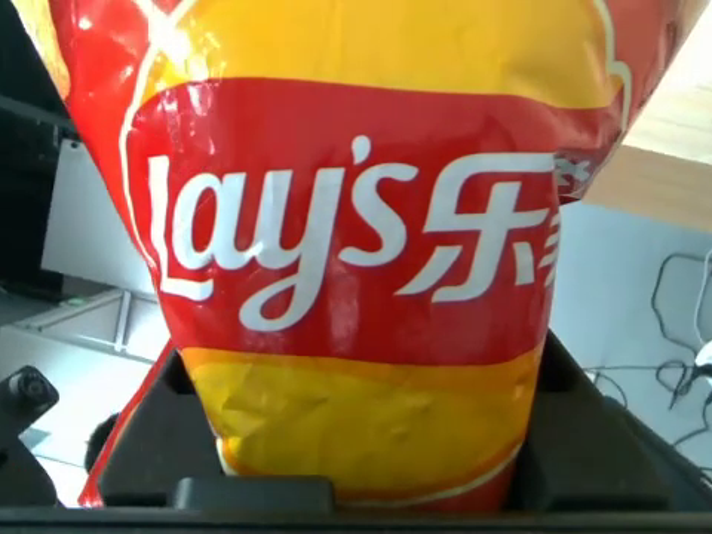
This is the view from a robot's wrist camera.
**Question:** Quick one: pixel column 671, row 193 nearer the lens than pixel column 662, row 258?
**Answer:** Yep

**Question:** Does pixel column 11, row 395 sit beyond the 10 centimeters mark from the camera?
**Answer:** Yep

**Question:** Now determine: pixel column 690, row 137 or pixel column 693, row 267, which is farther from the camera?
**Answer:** Pixel column 693, row 267

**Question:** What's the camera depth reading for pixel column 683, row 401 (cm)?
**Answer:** 158 centimeters

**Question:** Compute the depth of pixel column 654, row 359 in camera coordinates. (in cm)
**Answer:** 168 centimeters

